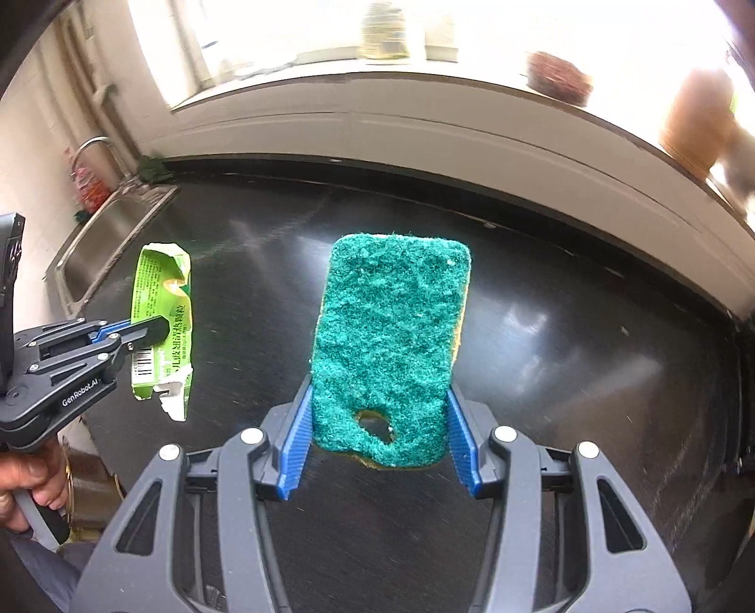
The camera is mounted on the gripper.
the soft green-and-yellow scouring sponge at (392, 349) depth	4.2 inches.
the soft green-and-yellow scouring sponge at (392, 349) width, estimated	2.2 inches.
